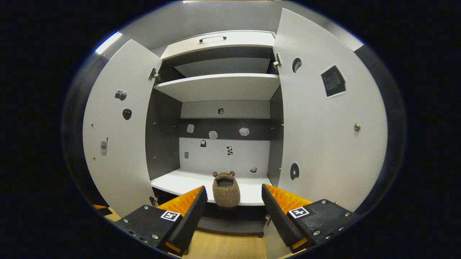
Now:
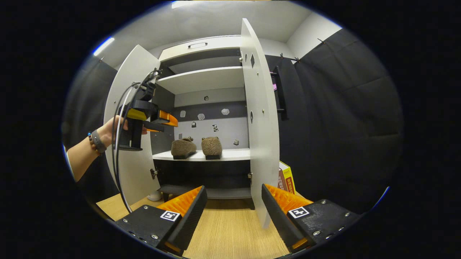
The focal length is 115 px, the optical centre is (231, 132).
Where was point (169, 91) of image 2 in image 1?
[173, 98]
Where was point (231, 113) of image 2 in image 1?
[251, 135]
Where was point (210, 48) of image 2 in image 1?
[229, 44]
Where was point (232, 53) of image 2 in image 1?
[260, 54]
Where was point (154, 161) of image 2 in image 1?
[153, 189]
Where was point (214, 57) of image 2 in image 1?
[235, 57]
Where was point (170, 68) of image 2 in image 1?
[176, 68]
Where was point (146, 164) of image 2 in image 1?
[140, 193]
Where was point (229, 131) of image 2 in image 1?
[246, 155]
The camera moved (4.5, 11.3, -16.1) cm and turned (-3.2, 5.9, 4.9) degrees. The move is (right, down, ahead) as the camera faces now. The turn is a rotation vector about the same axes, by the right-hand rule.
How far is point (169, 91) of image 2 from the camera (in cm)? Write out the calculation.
In image 1: (173, 98)
Lens distortion: too large to triangulate
Depth by eye ≈ 65.4 cm
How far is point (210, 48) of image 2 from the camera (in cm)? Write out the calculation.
In image 1: (229, 44)
Lens distortion: too large to triangulate
Depth by eye ≈ 44.6 cm
